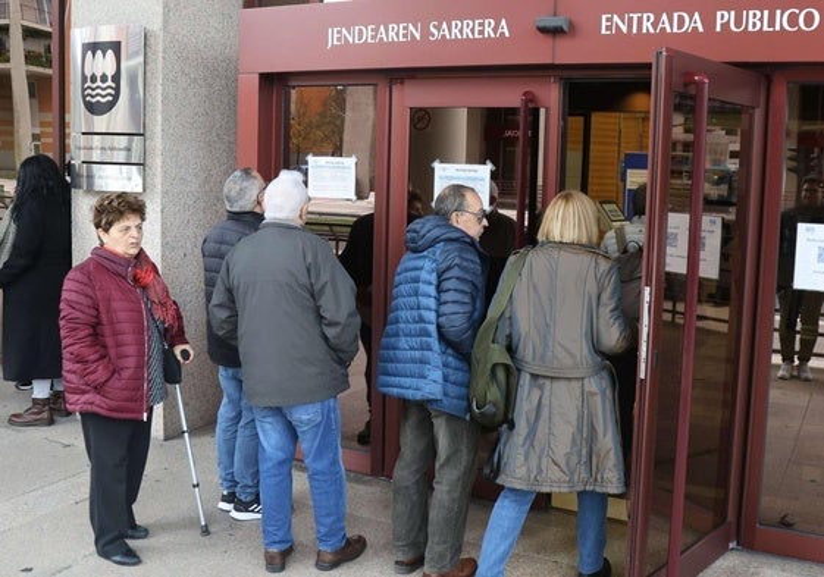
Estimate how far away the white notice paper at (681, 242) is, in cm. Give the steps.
Endpoints: (706, 212), (706, 279)
True span ≈ 26.6 cm
Apparent span = 279 - 212 = 67 px
Focal length ≈ 1010 px
Depth = focal length · true span / apparent span = 1010 · 26.6 / 67 = 401.0 cm
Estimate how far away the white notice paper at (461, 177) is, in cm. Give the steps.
Endpoints: (433, 183), (491, 183)
True span ≈ 29.1 cm
Apparent span = 491 - 433 = 58 px
Depth = focal length · true span / apparent span = 1010 · 29.1 / 58 = 506.7 cm
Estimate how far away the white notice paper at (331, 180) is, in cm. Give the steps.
Endpoints: (306, 178), (356, 178)
True span ≈ 26.6 cm
Apparent span = 356 - 306 = 50 px
Depth = focal length · true span / apparent span = 1010 · 26.6 / 50 = 537.3 cm
